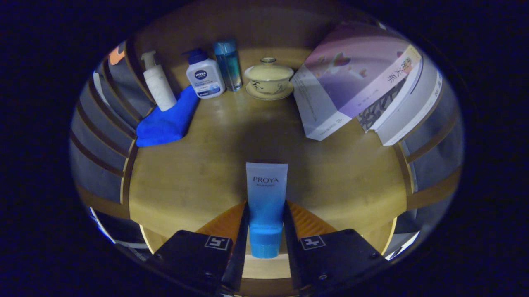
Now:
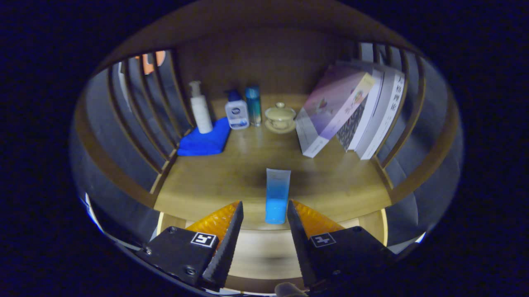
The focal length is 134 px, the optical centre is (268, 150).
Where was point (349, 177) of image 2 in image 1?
[370, 174]
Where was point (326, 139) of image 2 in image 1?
[348, 117]
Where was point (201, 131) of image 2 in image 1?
[161, 108]
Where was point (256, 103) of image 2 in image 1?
[231, 61]
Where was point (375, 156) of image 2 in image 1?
[401, 143]
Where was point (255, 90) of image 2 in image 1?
[228, 43]
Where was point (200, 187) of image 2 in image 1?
[164, 194]
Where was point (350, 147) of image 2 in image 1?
[373, 126]
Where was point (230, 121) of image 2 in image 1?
[196, 89]
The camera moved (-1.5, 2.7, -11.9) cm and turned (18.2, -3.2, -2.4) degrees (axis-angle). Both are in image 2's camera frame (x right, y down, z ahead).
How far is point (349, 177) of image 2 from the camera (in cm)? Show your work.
In image 1: (370, 174)
Lens distortion: too large to triangulate
Depth ≈ 24.3 cm
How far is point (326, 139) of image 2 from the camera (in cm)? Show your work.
In image 1: (348, 117)
Lens distortion: too large to triangulate
Depth ≈ 25.2 cm
